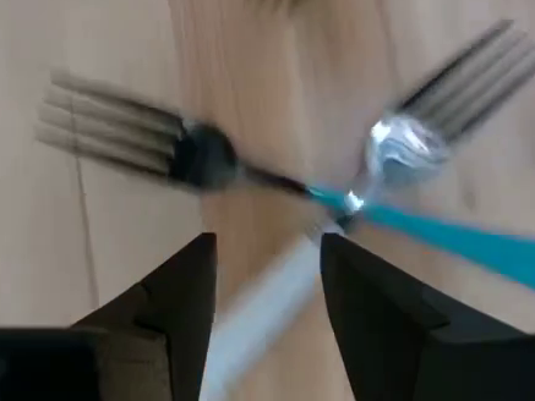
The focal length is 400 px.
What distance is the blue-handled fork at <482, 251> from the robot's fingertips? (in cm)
7.7 cm.

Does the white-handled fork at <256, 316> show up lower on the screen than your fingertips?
Yes.

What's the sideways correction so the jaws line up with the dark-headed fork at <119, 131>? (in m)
0.054 m to the left.

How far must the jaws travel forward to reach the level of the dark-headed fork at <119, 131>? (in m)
0.051 m.

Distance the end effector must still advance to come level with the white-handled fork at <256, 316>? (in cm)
2.1 cm.

